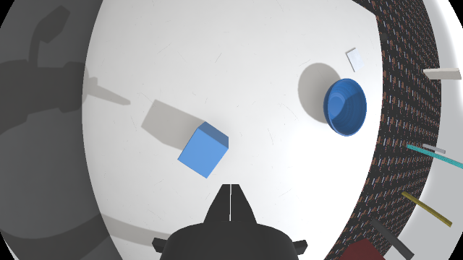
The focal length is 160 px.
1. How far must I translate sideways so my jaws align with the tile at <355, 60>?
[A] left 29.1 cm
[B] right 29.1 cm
[B] right 29.1 cm
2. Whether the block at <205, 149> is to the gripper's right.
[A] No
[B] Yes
[A] No
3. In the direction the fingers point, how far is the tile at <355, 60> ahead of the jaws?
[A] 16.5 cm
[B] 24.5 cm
[A] 16.5 cm
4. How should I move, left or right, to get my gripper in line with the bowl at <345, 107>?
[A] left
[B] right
[B] right
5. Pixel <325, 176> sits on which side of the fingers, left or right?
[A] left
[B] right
[B] right
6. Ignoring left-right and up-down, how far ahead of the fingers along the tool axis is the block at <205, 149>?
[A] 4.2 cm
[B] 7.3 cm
[B] 7.3 cm
